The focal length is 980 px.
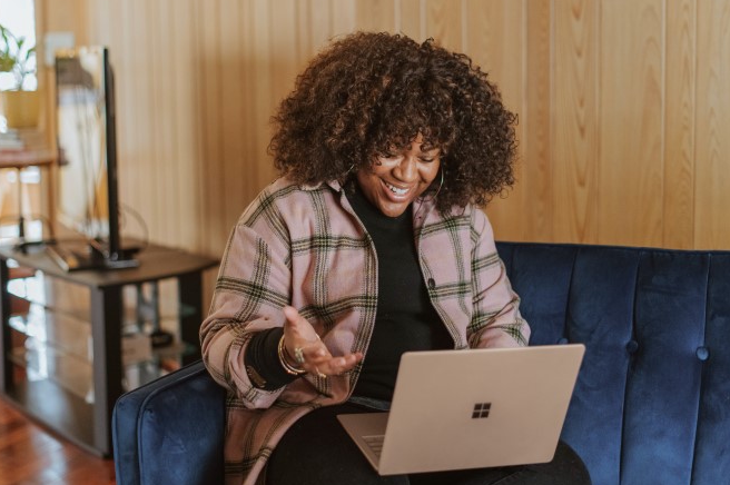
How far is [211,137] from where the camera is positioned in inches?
131

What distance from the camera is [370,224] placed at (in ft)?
6.15

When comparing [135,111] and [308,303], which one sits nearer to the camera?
[308,303]

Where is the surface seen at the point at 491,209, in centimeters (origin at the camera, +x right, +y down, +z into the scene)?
(32, -8, 251)

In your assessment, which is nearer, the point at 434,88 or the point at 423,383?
the point at 423,383

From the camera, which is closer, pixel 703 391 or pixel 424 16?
pixel 703 391

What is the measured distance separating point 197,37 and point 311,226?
5.67ft

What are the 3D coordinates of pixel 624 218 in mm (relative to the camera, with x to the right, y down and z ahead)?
(602, -55, 2271)

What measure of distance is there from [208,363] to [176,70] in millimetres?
1987

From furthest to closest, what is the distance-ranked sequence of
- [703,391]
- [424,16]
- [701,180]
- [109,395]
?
[109,395] → [424,16] → [701,180] → [703,391]

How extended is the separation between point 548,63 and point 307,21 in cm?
85

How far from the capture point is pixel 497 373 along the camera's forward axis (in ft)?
4.67

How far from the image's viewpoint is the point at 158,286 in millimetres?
3631

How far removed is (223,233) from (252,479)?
1.78 metres

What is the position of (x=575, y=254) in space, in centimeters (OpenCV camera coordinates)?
(42, 2, 196)

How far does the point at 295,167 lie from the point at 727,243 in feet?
3.19

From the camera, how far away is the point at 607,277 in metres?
1.90

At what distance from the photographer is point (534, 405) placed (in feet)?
4.90

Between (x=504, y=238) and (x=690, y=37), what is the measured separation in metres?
0.68

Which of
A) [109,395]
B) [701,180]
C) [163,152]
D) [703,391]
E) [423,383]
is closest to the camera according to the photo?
[423,383]

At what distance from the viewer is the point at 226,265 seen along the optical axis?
1.79 m

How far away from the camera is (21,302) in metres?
4.47

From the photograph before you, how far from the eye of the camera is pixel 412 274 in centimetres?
186
